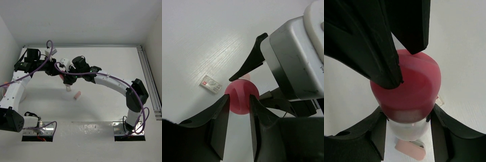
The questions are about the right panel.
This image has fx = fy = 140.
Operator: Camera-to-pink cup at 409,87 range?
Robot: 8 cm
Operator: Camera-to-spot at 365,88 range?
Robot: 34 cm
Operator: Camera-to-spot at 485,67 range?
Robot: 32 cm
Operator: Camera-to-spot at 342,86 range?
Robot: 35 cm
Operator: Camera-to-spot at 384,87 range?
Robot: 8 cm
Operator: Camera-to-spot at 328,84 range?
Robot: 36 cm
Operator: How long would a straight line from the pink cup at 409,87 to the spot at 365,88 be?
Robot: 28 cm
